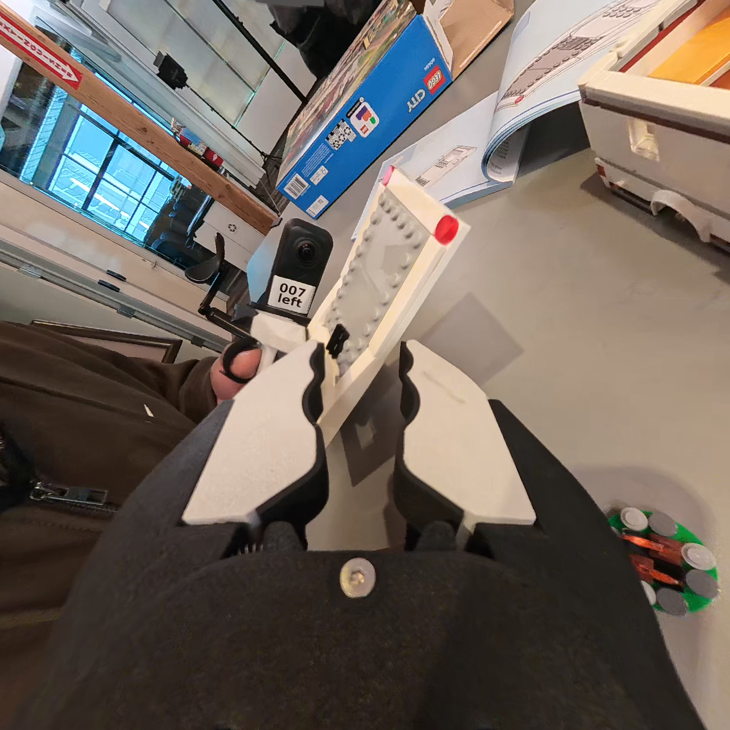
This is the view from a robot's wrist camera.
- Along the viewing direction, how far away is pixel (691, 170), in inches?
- 4.8 inches.
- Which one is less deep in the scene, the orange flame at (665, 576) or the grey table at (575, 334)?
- The orange flame, by the look of it.
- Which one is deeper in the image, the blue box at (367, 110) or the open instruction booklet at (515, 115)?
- The blue box is further away.
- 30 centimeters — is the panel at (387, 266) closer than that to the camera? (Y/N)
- Y
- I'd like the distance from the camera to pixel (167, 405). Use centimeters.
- 31.1 centimeters or so.
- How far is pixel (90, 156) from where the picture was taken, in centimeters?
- Maybe 366.4 centimeters.
